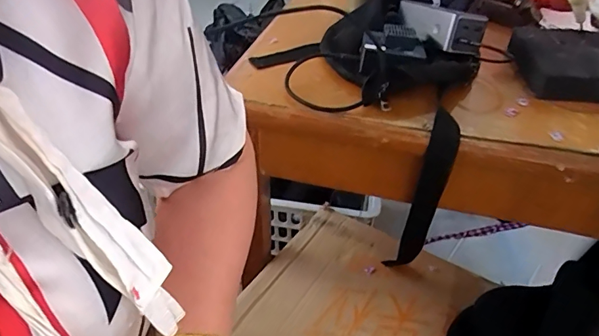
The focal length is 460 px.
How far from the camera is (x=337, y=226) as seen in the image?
30.41 inches

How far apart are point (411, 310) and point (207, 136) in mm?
433

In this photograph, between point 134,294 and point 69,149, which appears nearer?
point 69,149

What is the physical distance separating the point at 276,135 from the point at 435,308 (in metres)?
0.34

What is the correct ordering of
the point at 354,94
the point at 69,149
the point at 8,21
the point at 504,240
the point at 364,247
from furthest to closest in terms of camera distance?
the point at 504,240
the point at 364,247
the point at 354,94
the point at 69,149
the point at 8,21

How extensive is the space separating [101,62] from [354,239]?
0.60 metres

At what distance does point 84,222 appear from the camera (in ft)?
0.63

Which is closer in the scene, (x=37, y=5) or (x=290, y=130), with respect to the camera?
(x=37, y=5)

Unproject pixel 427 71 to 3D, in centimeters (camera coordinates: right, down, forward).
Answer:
(14.6, -11.0, 51.8)

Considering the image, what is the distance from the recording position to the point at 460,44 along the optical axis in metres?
0.55

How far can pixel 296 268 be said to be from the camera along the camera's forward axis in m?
0.72

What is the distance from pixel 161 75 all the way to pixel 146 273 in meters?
0.11

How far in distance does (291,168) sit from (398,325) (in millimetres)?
255

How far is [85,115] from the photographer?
7.61 inches

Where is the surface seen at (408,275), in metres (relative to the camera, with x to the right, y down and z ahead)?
(0.164, 0.161, 0.682)

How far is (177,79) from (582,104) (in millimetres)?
470

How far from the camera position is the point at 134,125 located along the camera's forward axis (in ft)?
0.83

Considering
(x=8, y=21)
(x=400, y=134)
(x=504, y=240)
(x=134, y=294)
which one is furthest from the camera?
(x=504, y=240)

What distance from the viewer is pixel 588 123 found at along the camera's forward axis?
0.50 metres

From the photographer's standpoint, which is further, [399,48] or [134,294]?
[399,48]

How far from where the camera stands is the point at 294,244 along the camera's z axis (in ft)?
2.48

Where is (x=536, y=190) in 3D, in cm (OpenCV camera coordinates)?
(25.4, 2.4, 48.7)

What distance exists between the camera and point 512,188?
0.49 m
